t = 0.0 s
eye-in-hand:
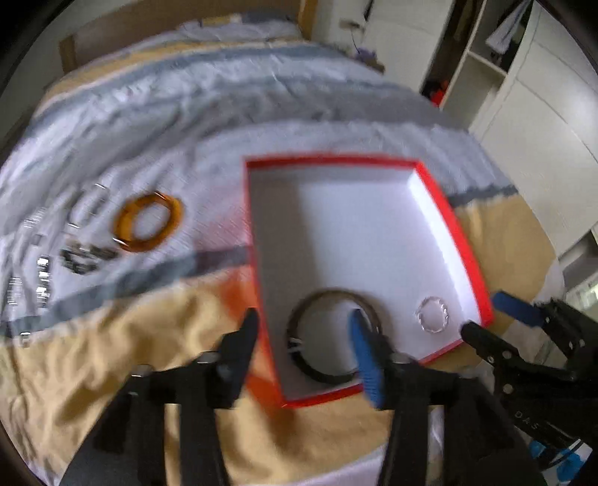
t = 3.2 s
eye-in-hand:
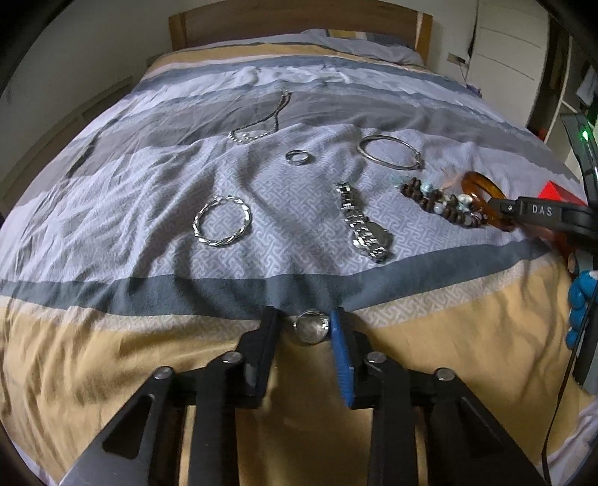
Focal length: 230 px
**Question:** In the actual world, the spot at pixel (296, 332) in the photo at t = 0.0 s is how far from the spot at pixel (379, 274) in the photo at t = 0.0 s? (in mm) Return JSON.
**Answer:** {"result_mm": 95}

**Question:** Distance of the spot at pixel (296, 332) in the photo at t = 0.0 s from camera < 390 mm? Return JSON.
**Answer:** {"result": true}

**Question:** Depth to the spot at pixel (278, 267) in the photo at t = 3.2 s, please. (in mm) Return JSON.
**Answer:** {"result_mm": 124}

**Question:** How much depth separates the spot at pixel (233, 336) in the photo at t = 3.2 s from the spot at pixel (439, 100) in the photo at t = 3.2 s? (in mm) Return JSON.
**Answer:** {"result_mm": 294}

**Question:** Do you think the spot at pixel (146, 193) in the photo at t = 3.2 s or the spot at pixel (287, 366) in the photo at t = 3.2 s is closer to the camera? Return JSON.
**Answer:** {"result": "spot at pixel (287, 366) in the photo at t = 3.2 s"}

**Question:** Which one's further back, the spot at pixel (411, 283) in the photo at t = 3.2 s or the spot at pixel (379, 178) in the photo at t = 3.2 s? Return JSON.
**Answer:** {"result": "spot at pixel (379, 178) in the photo at t = 3.2 s"}

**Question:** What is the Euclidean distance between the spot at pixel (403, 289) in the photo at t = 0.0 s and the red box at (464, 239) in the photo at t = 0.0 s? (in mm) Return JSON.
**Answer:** {"result_mm": 89}

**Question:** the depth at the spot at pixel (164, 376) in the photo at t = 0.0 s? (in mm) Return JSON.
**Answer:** {"result_mm": 68}

